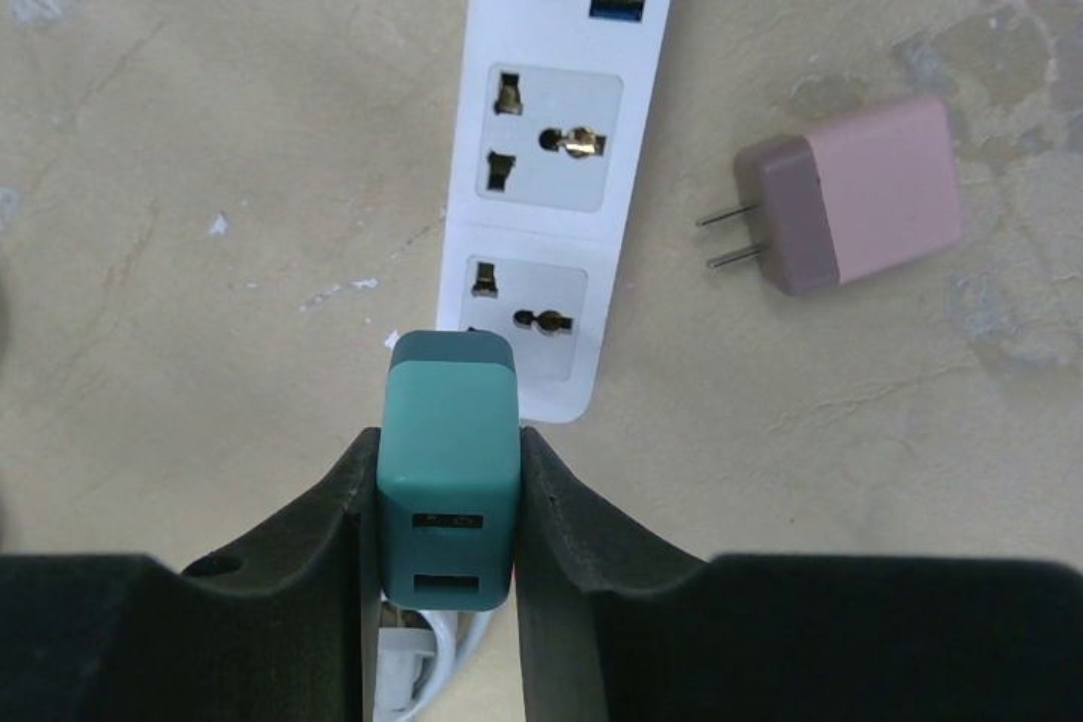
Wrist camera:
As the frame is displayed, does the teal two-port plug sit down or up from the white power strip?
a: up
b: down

b

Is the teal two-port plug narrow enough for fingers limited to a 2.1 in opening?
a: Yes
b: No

a

